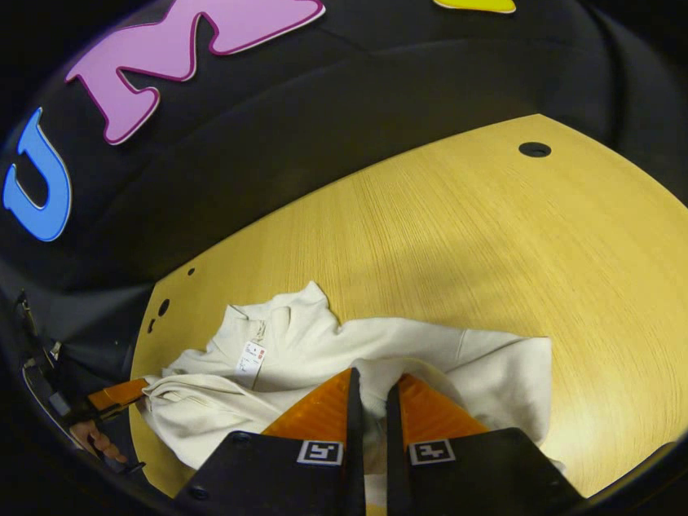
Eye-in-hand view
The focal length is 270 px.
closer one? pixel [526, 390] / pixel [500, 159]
pixel [526, 390]

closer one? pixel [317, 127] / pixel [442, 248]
pixel [442, 248]

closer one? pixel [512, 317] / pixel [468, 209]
pixel [512, 317]

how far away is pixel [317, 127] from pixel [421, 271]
29.2cm

